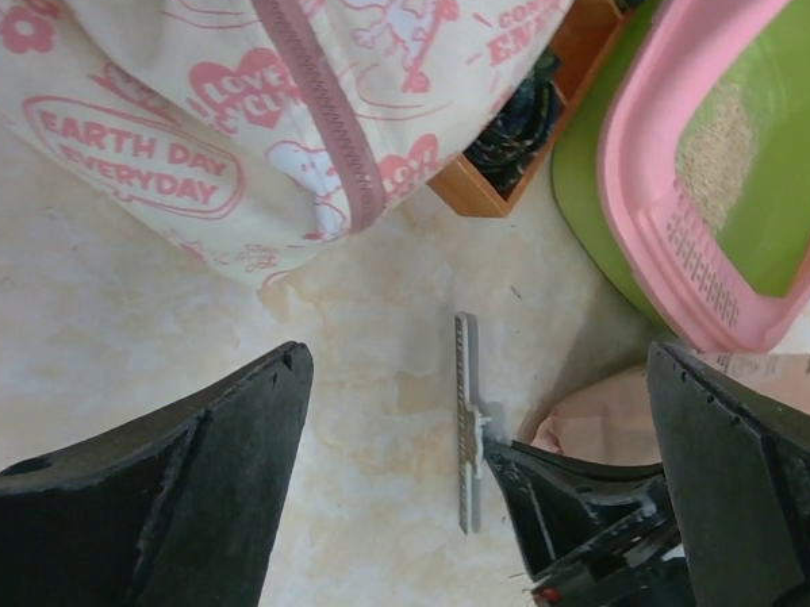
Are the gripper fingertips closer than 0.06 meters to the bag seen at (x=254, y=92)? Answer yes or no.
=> no
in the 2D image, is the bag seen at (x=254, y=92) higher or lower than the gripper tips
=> higher
